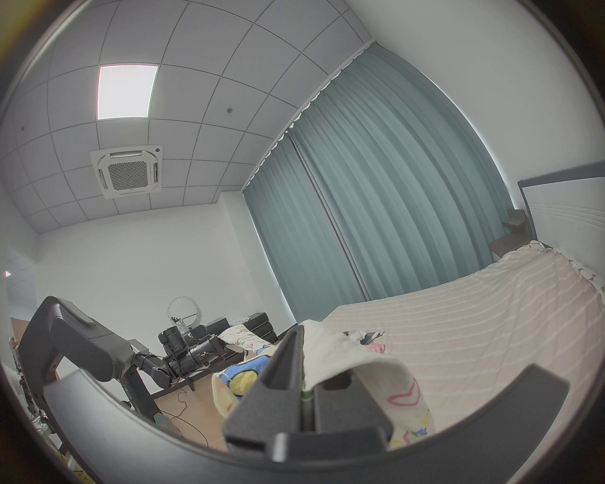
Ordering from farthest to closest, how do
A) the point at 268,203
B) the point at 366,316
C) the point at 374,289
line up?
the point at 268,203 > the point at 374,289 > the point at 366,316

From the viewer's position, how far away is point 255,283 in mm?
2716

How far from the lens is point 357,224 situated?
5.696 ft

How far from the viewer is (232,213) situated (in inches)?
114.79

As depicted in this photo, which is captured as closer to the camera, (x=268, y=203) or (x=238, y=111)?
(x=238, y=111)

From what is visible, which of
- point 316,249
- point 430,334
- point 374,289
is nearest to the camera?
point 430,334

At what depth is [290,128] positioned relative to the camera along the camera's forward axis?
2102 millimetres

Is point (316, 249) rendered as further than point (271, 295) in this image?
No

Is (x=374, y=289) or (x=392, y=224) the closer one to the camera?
(x=392, y=224)

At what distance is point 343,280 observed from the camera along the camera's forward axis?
6.541 feet

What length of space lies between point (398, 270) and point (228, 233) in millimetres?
2832

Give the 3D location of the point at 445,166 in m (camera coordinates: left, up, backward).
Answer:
(-1.237, 0.655, -1.040)

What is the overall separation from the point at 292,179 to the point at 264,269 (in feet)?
5.42

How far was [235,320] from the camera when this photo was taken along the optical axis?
2.55 metres

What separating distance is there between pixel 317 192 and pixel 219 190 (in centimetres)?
201.1

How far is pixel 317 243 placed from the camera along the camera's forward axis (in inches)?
85.52

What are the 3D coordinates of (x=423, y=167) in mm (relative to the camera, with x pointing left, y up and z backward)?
(-1082, 669, -1175)

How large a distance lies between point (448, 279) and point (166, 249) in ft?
12.46

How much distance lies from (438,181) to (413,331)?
4.056 feet

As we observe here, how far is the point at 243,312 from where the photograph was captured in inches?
106.06

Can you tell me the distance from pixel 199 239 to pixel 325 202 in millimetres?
2331

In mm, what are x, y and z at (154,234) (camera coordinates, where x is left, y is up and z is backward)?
(2512, 129, -2184)

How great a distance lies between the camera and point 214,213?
3074mm
